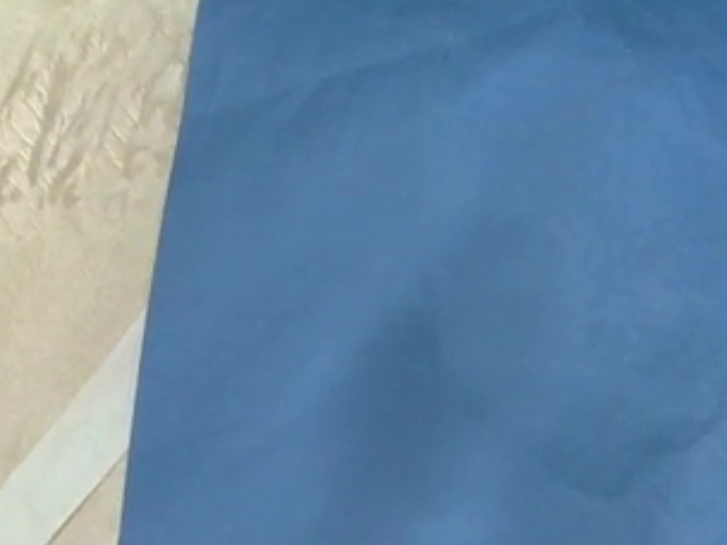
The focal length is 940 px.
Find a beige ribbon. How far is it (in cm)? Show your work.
Position in the image: (65, 479)
Endpoints: (41, 438), (98, 485)
Size in pixels = √((98 - 41)² + (485 - 438)²) = 74 px
Actual size ≈ 2.5 cm
Depth = focal length × actual size / size in pixels = 940 × 2.5 / 74 = 31.8 cm
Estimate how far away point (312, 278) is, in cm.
28.9
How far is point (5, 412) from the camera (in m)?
0.313
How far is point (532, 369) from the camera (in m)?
0.279
